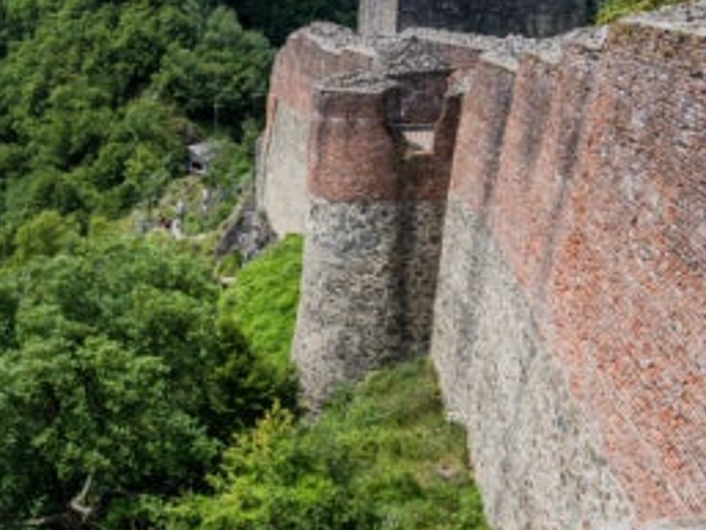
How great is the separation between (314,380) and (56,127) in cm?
2781

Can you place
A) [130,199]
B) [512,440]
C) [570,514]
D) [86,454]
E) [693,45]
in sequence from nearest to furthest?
[693,45], [570,514], [512,440], [86,454], [130,199]

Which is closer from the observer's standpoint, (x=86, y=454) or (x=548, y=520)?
(x=548, y=520)

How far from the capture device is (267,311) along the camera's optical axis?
72.3 feet

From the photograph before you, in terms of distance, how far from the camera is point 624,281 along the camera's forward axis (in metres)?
10.1

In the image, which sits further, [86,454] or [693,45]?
[86,454]

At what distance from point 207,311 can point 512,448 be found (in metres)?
7.91

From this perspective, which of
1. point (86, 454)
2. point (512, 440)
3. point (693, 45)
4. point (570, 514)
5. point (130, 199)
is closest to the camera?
point (693, 45)

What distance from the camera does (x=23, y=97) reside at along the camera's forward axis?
1837 inches

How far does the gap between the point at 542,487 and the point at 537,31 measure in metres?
19.3

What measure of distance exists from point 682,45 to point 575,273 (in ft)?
10.1

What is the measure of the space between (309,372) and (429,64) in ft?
19.3

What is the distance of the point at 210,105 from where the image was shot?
39.9 meters

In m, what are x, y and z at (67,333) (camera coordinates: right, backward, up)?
(-5.03, -17.00, -1.21)

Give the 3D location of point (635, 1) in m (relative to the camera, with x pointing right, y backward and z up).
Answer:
(7.48, -28.98, 7.25)

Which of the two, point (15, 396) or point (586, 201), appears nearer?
point (586, 201)

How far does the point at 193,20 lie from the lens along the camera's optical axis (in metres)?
45.2

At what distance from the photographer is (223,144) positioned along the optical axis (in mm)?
37506

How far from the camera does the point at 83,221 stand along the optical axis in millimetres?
35690

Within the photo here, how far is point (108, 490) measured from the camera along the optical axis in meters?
17.1

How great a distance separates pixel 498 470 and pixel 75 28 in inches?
1538

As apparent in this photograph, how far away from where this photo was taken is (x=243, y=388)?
19.3 metres

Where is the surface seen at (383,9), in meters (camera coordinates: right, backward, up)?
(0.69, -27.22, 6.88)
